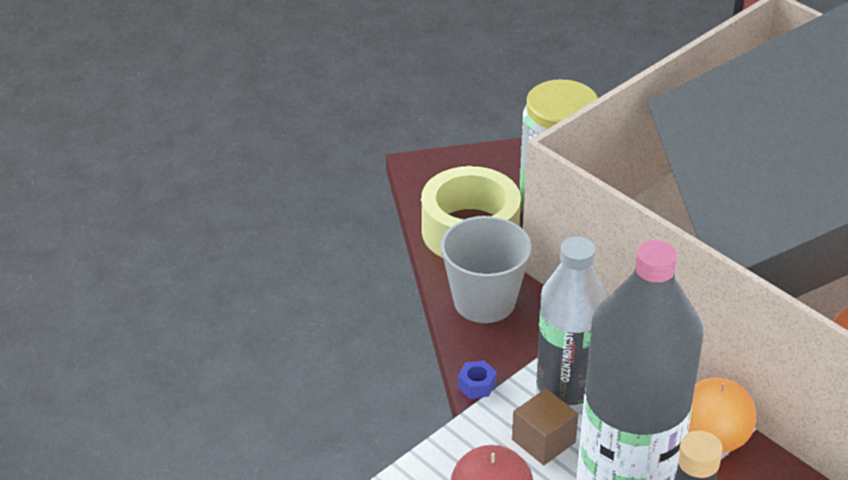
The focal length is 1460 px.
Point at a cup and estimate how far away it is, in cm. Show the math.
Location: (485, 256)
Edges: (479, 217), (503, 318)
Size in pixels = √((503 − 479)² + (318 − 217)²) = 104 px
True size ≈ 10.6 cm
Distance = focal length × true size ÷ size in pixels = 1460 × 10.6 ÷ 104 = 148.8 cm
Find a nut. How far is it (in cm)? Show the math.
Location: (479, 373)
Edges: (458, 380), (495, 380)
Size in pixels = 495 − 458 = 37 px
True size ≈ 3.6 cm
Distance = focal length × true size ÷ size in pixels = 1460 × 3.6 ÷ 37 = 142.1 cm
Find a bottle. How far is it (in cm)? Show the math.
Location: (640, 374)
Edges: (588, 357), (697, 367)
Size in pixels = √((697 − 588)² + (367 − 357)²) = 109 px
True size ≈ 8.6 cm
Distance = focal length × true size ÷ size in pixels = 1460 × 8.6 ÷ 109 = 115.2 cm
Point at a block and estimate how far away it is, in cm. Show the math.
Location: (544, 426)
Edges: (520, 406), (569, 446)
Size in pixels = √((569 − 520)² + (446 − 406)²) = 63 px
True size ≈ 6.1 cm
Distance = focal length × true size ÷ size in pixels = 1460 × 6.1 ÷ 63 = 141.4 cm
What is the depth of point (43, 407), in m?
2.428
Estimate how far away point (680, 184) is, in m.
1.429
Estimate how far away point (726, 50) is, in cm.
161.5
